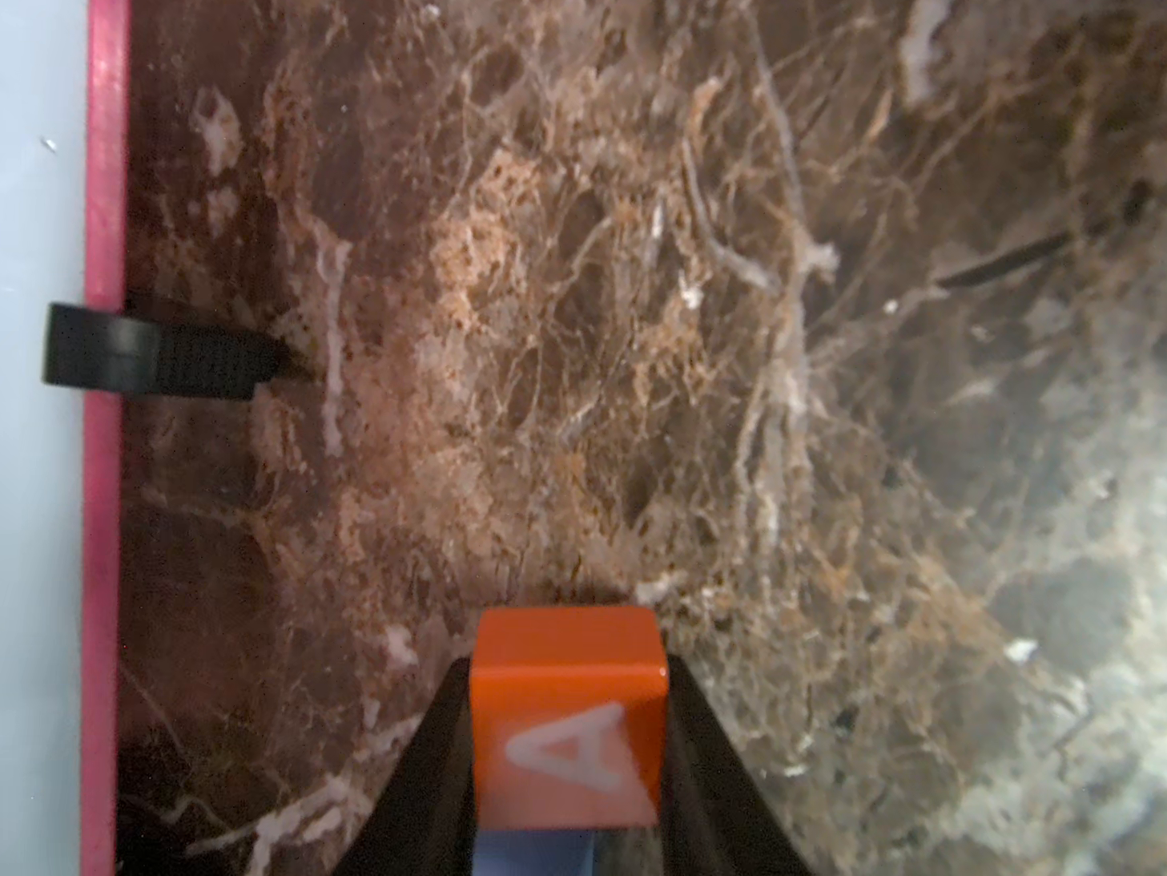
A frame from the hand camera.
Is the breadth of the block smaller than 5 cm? Yes.
